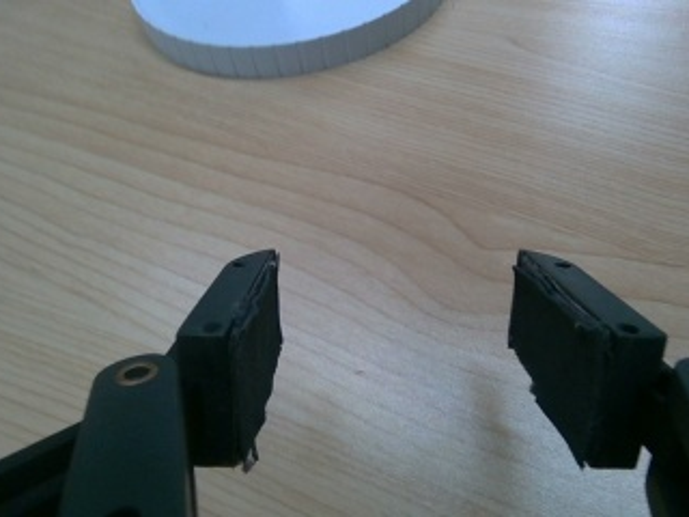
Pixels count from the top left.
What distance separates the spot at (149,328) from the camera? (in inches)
5.9 in
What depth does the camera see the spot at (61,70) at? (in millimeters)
233 mm
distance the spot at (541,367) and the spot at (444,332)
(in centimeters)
5.5 cm
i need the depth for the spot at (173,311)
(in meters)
0.153 m
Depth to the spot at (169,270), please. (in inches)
6.4 in
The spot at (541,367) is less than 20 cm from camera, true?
yes
